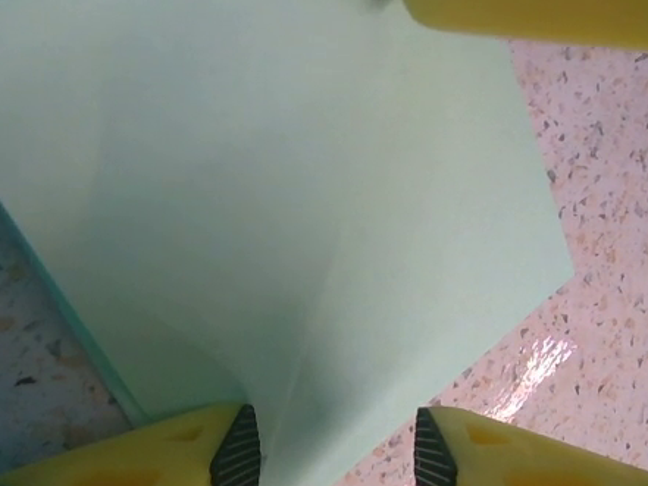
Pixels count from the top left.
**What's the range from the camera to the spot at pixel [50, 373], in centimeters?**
8.0 centimeters

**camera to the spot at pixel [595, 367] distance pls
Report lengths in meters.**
0.140 meters

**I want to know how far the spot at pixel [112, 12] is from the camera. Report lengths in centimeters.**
7.8 centimeters

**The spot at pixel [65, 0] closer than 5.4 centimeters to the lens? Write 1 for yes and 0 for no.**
0

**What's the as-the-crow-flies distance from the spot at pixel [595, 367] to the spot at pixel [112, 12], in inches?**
5.1 inches

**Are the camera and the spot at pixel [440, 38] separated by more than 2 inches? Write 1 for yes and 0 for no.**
1

